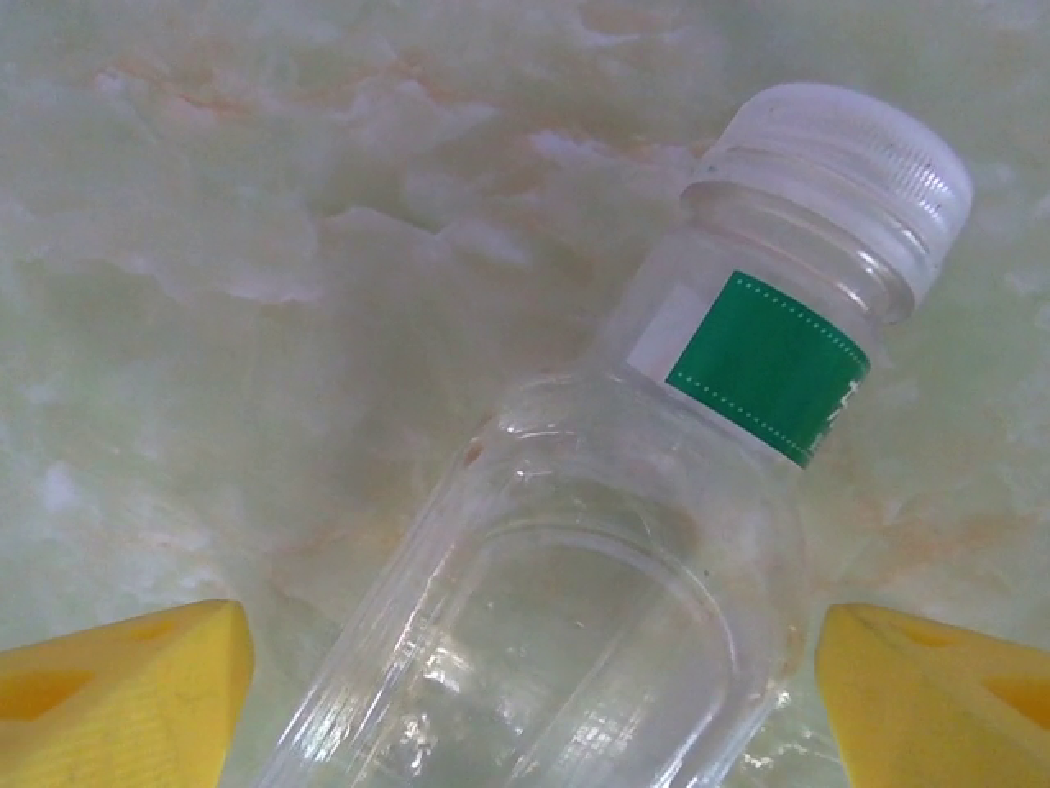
Report x, y, z in millimeters for the green label, relative to the camera, with axes x right, y down, z forward.
34, -5, 91
